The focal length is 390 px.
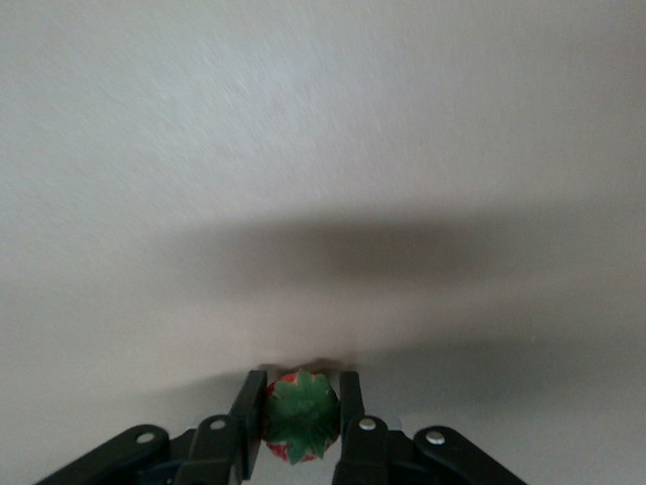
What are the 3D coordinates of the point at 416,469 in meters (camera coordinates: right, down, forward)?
(0.024, 0.060, 0.105)

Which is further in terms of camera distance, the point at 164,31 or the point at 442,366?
the point at 442,366

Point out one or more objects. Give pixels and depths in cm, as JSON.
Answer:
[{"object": "strawberry", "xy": [300, 414], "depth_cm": 13.8}]

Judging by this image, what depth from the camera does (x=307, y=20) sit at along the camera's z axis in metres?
0.137

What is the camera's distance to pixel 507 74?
0.141 m

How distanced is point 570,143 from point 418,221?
0.208 feet

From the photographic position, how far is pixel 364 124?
144 millimetres

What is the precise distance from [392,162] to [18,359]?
170 mm

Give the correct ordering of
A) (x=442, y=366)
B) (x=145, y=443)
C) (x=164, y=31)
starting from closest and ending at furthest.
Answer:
(x=145, y=443)
(x=164, y=31)
(x=442, y=366)

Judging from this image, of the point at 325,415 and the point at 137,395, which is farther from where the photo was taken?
the point at 137,395

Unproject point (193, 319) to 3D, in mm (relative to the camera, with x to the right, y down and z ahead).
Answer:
(-53, 29, 156)

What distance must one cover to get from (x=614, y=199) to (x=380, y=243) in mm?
91

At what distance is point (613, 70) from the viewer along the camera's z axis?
5.54 inches

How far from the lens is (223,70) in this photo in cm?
14.0

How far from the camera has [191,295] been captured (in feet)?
0.507

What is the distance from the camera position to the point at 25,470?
0.550 ft

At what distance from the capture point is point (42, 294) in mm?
154

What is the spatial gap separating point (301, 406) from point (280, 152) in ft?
0.304
